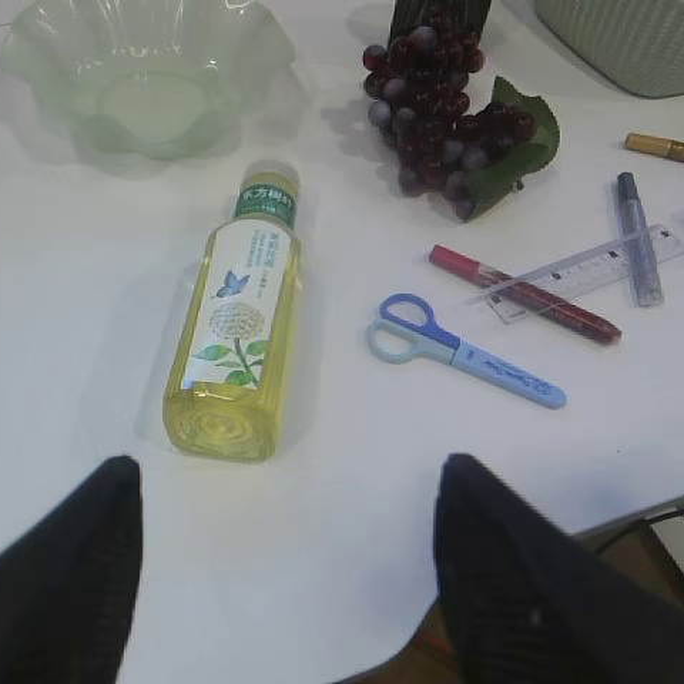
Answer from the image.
If I wanted my jaws lined up with the ruler, how far would I slide sideways? A rough figure will do. Don't use digits. Answer: Right by twenty centimetres
Relative to the hand, does the bottle fall on the left or right? Answer: Left
